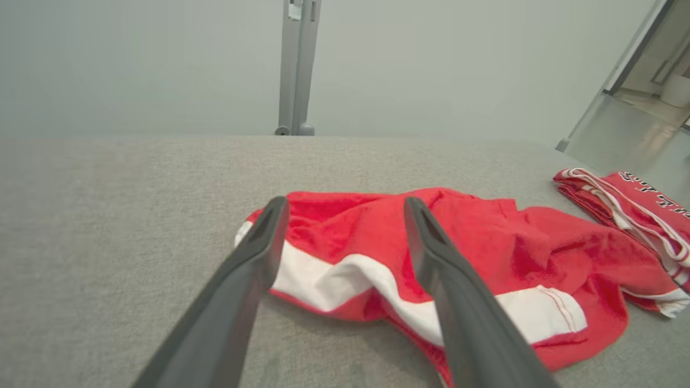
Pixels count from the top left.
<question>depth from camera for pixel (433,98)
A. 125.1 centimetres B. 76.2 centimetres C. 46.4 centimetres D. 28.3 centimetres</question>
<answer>B</answer>
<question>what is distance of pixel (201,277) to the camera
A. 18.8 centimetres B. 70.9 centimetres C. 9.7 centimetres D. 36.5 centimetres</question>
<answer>A</answer>
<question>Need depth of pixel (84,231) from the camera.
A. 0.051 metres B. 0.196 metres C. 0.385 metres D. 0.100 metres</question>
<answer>B</answer>
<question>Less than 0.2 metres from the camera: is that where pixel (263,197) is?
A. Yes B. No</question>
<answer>B</answer>
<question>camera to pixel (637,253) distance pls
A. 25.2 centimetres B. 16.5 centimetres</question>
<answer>A</answer>
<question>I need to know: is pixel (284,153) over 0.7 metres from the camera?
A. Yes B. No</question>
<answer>B</answer>
